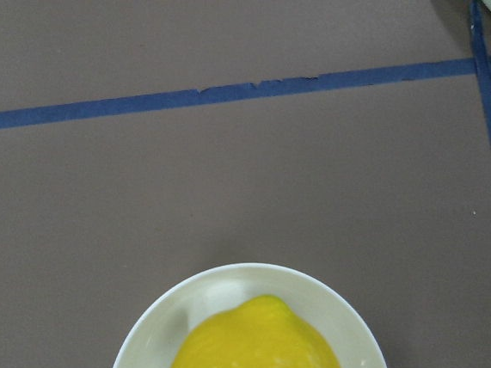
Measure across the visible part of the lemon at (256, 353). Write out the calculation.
True span ≈ 7.2 cm
Endpoints: (178, 353), (334, 353)
Apparent span = 334 − 178 = 156 px
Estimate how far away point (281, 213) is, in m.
0.22
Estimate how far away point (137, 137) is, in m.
0.22
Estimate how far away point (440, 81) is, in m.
0.23
